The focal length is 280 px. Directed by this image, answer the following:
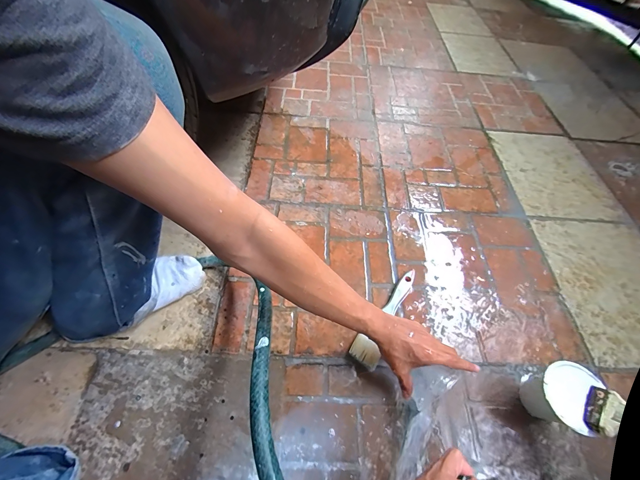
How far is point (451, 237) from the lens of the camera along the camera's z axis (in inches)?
24.44

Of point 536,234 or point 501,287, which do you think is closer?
point 501,287

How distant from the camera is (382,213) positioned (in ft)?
2.116

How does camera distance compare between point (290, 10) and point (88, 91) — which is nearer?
point (88, 91)

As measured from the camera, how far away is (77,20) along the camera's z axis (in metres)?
0.141

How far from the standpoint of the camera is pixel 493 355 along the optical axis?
0.495 meters

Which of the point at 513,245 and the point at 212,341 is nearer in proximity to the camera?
the point at 212,341

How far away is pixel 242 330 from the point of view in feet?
1.607

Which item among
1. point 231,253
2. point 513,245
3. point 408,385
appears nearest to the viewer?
point 231,253

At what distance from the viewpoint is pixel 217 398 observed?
0.435 metres

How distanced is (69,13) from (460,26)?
160.8 cm

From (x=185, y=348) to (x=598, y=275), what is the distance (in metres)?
0.823

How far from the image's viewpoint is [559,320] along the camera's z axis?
1.748 ft

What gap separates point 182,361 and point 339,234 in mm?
370

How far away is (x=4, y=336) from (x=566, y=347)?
0.846 metres

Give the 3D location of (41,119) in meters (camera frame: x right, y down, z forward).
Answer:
(-0.150, -0.065, 0.152)

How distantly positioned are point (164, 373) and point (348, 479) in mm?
316

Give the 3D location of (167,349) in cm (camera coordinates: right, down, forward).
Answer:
(-25.3, 18.1, 46.7)

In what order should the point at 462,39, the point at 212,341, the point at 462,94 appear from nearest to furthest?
the point at 212,341 < the point at 462,94 < the point at 462,39

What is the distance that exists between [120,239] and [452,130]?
86.6 cm

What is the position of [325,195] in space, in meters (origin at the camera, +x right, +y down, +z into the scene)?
(0.013, -0.105, 0.664)

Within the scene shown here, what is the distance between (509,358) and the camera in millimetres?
494

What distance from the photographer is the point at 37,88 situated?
145 millimetres
